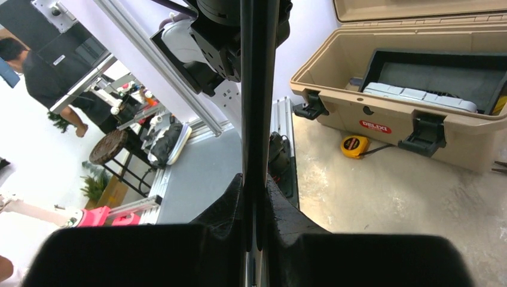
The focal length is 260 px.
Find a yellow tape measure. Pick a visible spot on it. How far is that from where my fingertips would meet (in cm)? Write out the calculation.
Where the fingertips would meet: at (255, 193), depth ≈ 14.8 cm
Yellow tape measure: at (353, 144), depth ≈ 65.0 cm
Forward = object depth − fingertip depth = 65.0 − 14.8 = 50.2 cm
Right of the fingertips ≈ 23.9 cm
Down from the fingertips ≈ -3.1 cm
Straight-line distance = √(forward² + right² + down²) = √(50.2² + 23.9² + (-3.1)²) = 55.7 cm
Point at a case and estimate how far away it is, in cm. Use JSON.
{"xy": [418, 113], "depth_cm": 44.4}
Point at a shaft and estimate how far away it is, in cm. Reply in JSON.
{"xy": [258, 89], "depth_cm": 8.4}
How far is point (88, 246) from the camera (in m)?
0.032
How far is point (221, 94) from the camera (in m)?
0.493
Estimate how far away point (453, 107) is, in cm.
43.1
